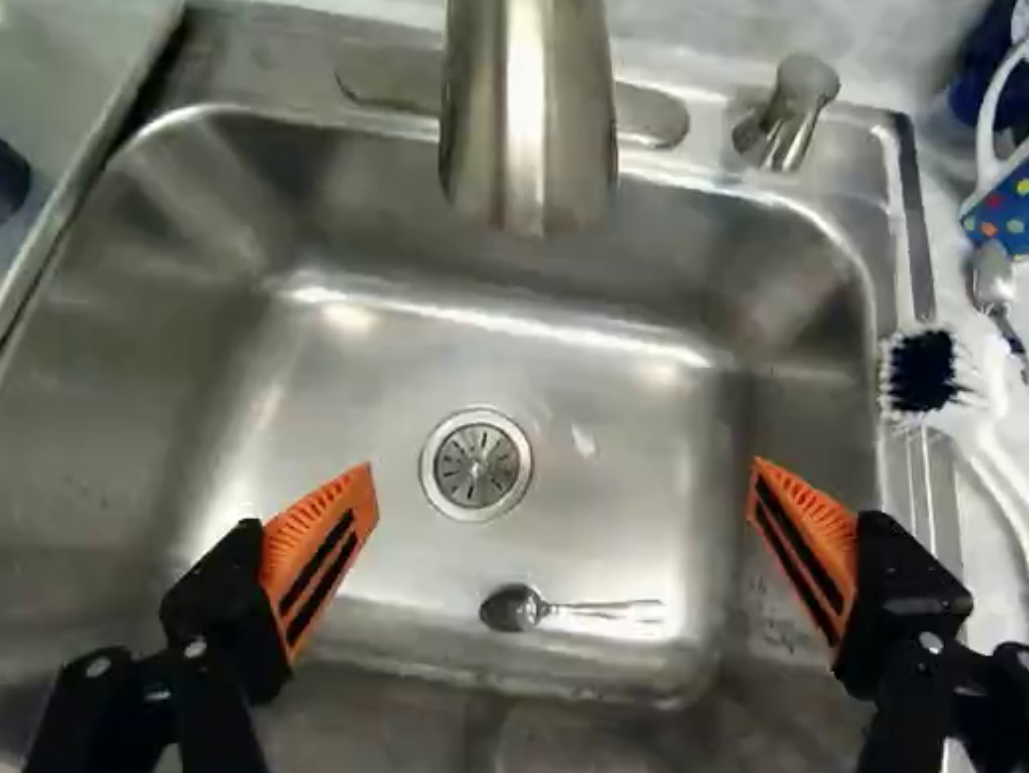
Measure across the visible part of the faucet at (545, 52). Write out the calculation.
True size: about 4.4 cm
Endpoints: (445, 52), (608, 52)
Size in the image = 608 - 445 = 163 px
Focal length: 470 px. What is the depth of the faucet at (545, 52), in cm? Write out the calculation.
Depth = focal length * true size / size in the image = 470 * 4.4 / 163 = 12.7 cm
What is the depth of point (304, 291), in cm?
49.3
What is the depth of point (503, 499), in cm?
46.0
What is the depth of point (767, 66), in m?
0.38
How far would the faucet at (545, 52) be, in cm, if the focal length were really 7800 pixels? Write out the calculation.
Depth = focal length * true size / size in the image = 7800 * 4.4 / 163 = 210.6 cm
